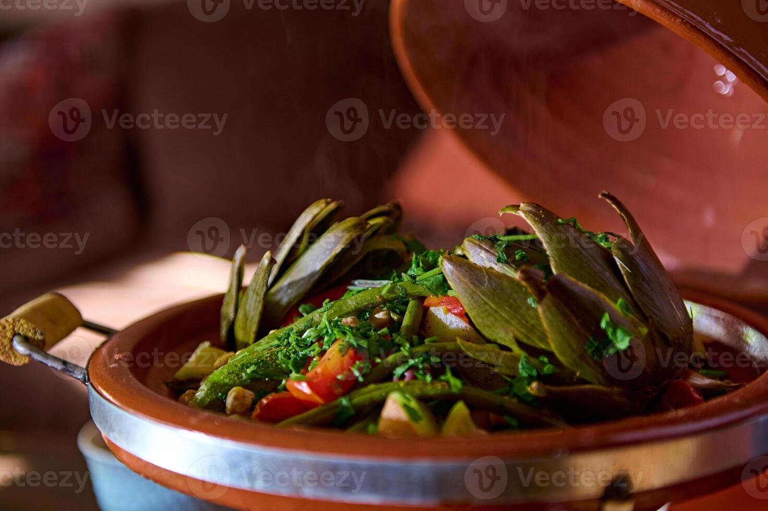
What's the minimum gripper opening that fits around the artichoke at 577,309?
The width of the artichoke at 577,309 is 0.094 m.
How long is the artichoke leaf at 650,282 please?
Measured along its longest side, the artichoke leaf at 650,282 is about 0.069 m.
